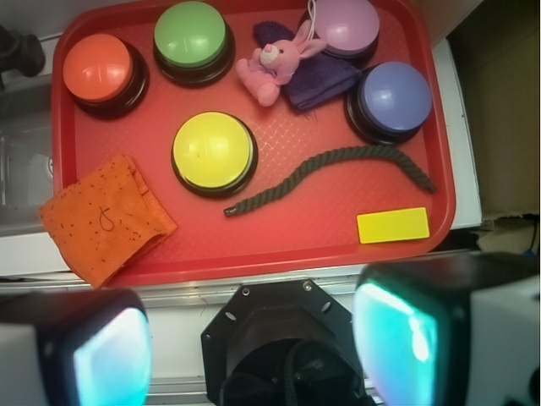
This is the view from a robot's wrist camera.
Where in the image can you see a pale green button? -> (191,31)
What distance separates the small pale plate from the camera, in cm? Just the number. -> not in the image
Where in the image do you see the red tray, and how far from the camera (in cm)? -> (304,227), 28.7 cm
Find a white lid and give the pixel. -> not in this picture
